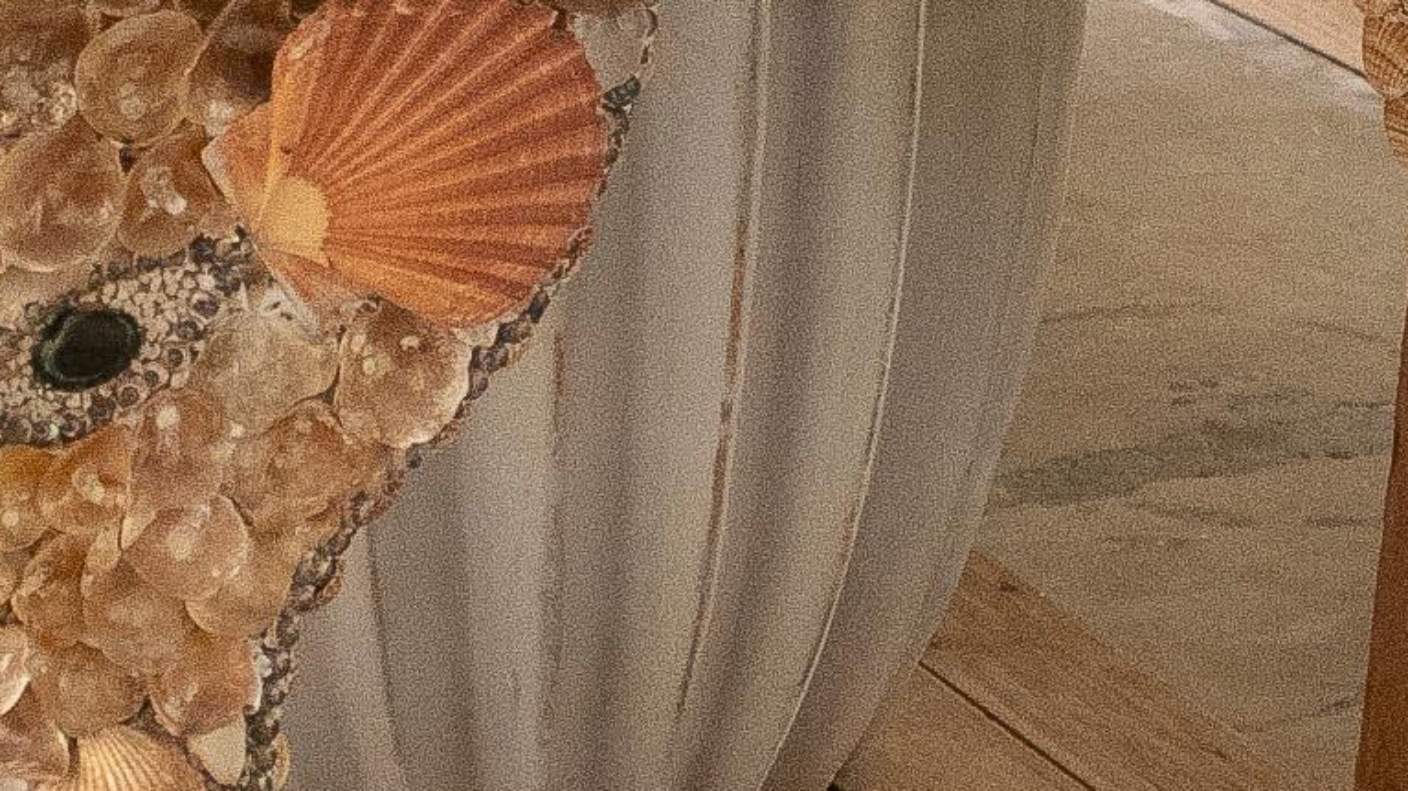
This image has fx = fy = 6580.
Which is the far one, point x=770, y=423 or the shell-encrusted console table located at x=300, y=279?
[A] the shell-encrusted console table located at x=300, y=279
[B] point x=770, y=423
[B]
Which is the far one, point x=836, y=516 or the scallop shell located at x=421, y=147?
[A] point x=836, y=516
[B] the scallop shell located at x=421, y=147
[A]
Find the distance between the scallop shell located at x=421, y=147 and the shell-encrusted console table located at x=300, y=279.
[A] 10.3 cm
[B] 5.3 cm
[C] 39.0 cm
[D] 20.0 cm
[B]
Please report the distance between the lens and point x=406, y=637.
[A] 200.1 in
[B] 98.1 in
[B]
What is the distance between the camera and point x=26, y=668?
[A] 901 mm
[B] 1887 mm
[B]
